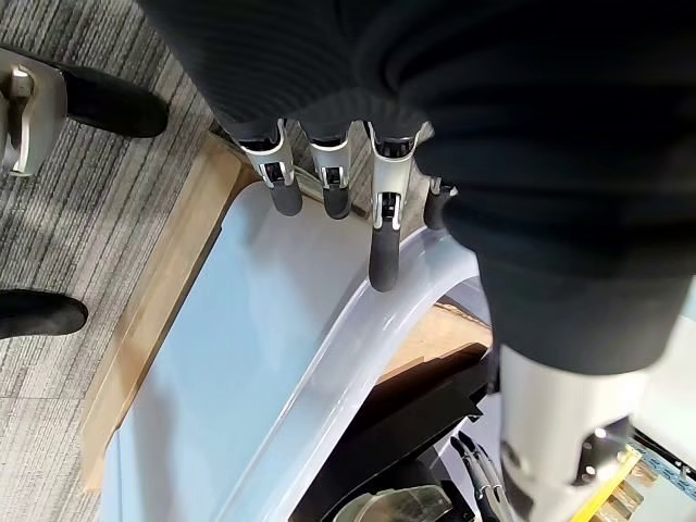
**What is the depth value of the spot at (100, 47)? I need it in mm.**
414 mm.

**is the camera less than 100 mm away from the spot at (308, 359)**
Nope.

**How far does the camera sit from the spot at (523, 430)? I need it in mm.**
76 mm.

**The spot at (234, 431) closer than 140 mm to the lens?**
Nope.

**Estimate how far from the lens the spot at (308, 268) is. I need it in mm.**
244 mm.

